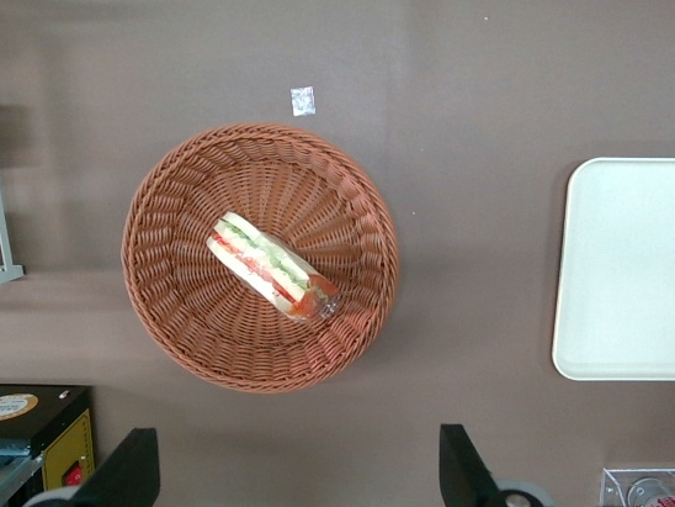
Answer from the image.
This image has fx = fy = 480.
Can you tell how far the cream tray located at (642, 269) is from the camera? Round it. Write numbers in words.
Answer:
Fifty-six centimetres
What's the distance from my viewpoint to the round reddish-brown basket located at (180, 312)? Round it. Write numbers in words.
Answer:
Fifty-five centimetres
Camera-to-sandwich located at (272, 267) range? Round it. Write numbers in words.
Answer:
Forty-seven centimetres
How far apart, point to point, are the round reddish-brown basket located at (180, 312) and the cream tray located at (642, 269)? Round it. Write numbers in words.
Answer:
Fifty-four centimetres
